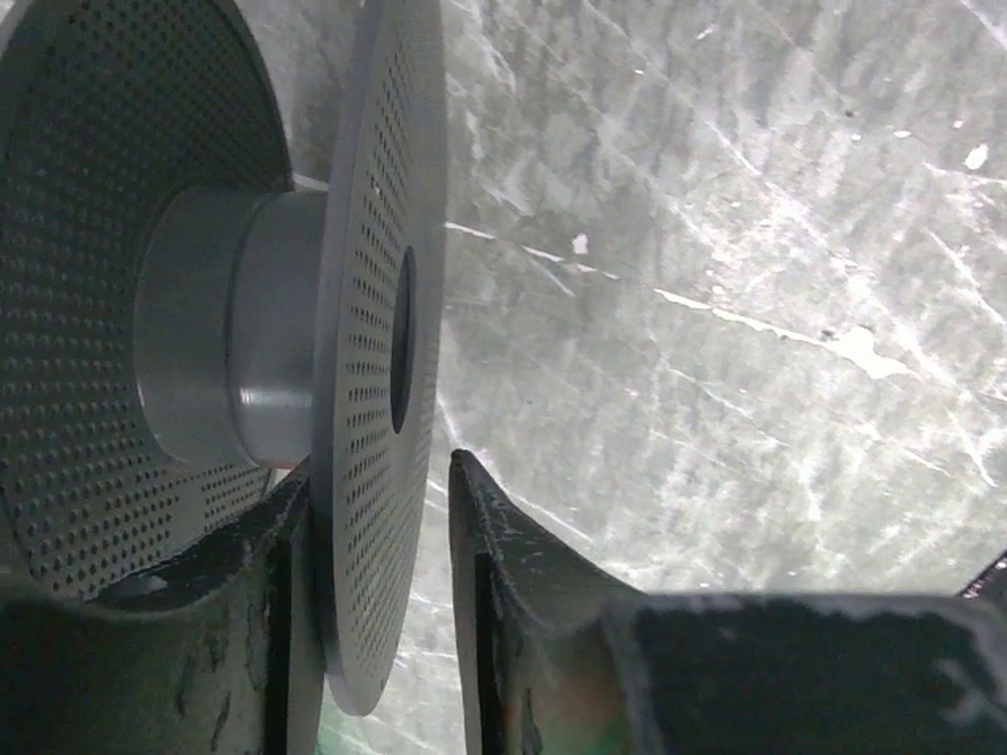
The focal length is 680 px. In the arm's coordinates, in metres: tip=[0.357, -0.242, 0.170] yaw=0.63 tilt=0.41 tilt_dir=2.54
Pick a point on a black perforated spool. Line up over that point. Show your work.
Black perforated spool: at (121, 106)
Going straight down, the gripper lands at: (400, 443)
Error right in the picture ≈ -0.075 m
Error up in the picture ≈ 0.067 m
Picture right, in the arm's axes = (cos(yaw), sin(yaw)) = (cos(0.63), sin(0.63)) = (0.808, 0.589)
Picture up, in the arm's axes = (-sin(yaw), cos(yaw)) = (-0.589, 0.808)
Move = error right * picture right + error up * picture up = -0.075 * (0.808, 0.589) + 0.067 * (-0.589, 0.808) = (-0.100, 0.010) m
Target = tip + move = (0.357, -0.242) + (-0.100, 0.010) = (0.257, -0.232) m
Length of the move = sqrt((-0.100)^2 + 0.010^2) = 0.100 m
Lined up to begin with (within 0.02 m)? 0.100 >= 0.02, so no
